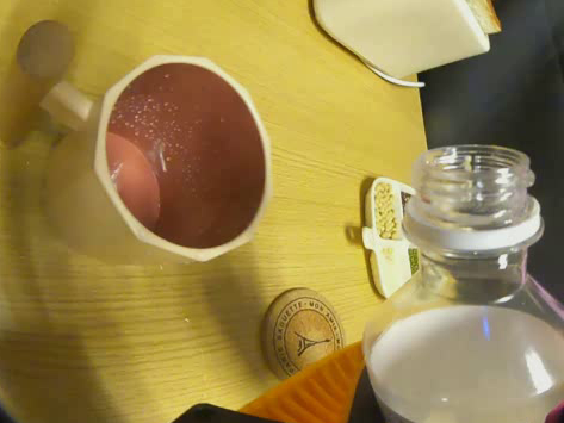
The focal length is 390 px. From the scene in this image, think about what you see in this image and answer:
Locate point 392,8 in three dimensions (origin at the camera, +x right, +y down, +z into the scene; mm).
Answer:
(89, -226, 326)

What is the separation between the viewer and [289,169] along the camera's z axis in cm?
34.6

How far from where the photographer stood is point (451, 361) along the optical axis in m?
0.083

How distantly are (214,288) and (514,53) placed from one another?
2.109ft

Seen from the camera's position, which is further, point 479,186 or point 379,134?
point 379,134

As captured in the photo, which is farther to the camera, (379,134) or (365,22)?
(379,134)

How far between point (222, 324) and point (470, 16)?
39.8 centimetres

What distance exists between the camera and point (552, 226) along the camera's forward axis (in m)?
0.513

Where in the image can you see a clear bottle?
(471, 327)

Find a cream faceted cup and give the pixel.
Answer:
[177,154]

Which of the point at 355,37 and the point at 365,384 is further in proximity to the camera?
the point at 355,37

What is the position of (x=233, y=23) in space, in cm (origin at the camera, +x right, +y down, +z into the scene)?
(-6.1, -17.8, 31.0)

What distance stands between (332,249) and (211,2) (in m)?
0.272

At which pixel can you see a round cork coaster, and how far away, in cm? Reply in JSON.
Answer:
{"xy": [303, 333], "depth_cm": 28.4}

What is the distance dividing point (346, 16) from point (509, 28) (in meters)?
0.416

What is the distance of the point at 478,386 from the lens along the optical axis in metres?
0.077

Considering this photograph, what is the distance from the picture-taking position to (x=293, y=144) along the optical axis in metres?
0.358

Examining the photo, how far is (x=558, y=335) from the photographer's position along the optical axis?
78 millimetres

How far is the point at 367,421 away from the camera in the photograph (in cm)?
9.2

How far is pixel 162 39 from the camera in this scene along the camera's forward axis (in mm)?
251
